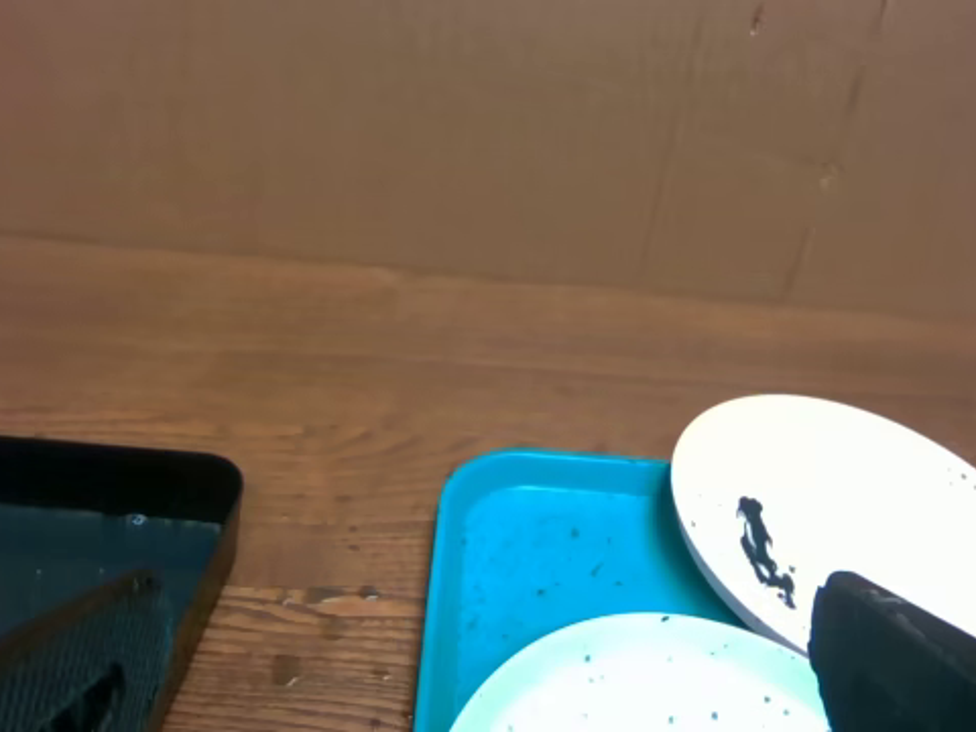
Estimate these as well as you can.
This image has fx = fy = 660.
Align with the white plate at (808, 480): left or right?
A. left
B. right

B. right

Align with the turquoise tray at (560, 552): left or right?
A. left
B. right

B. right

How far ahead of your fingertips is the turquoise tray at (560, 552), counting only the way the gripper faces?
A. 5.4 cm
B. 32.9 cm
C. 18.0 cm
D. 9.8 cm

C. 18.0 cm

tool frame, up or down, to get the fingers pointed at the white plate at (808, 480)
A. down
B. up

A. down

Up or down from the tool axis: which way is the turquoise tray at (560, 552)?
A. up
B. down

B. down

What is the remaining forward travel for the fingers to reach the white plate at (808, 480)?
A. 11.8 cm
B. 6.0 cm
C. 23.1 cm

C. 23.1 cm

